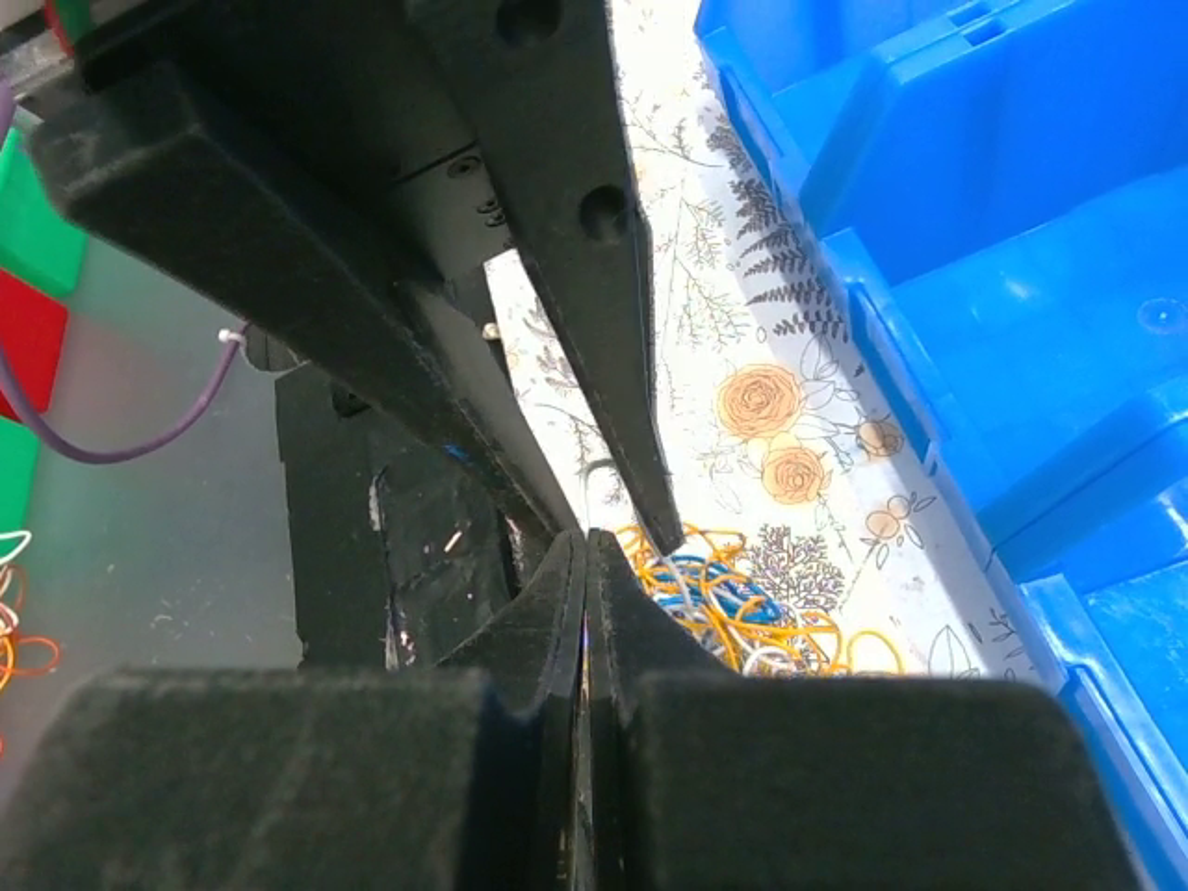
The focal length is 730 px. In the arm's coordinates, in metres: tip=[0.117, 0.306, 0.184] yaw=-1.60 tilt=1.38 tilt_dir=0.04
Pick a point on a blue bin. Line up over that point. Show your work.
Blue bin: pixel (979, 156)
Spot straight below the gripper: (735, 691)
Error right in the image ≈ 0.123 m
Error up in the image ≈ 0.180 m
Image right, in the arm's axes = (cos(yaw), sin(yaw)) = (cos(-1.60), sin(-1.60)) = (-0.029, -1.000)
Image up, in the arm's axes = (-sin(yaw), cos(yaw)) = (1.000, -0.029)
Move = error right * image right + error up * image up = 0.123 * (-0.029, -1.000) + 0.180 * (1.000, -0.029) = (0.176, -0.128) m
Goal = tip + move = (0.117, 0.306) + (0.176, -0.128) = (0.293, 0.178) m
Distance to move = sqrt(0.176^2 + (-0.128)^2) = 0.218 m
Lined up already (within 0.02 m)? 0.218 >= 0.02, so no
